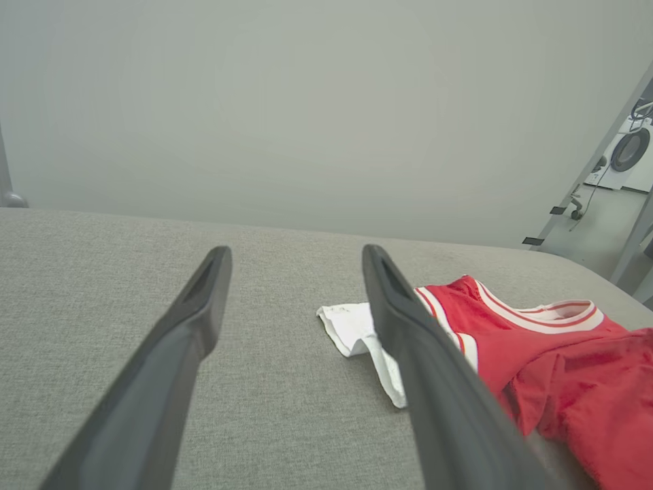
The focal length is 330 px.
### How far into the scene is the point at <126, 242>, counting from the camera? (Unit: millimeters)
321 millimetres

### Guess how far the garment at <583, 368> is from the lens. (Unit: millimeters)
301 millimetres

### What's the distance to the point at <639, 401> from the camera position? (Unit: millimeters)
289 millimetres

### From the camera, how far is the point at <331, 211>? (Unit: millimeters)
707 millimetres

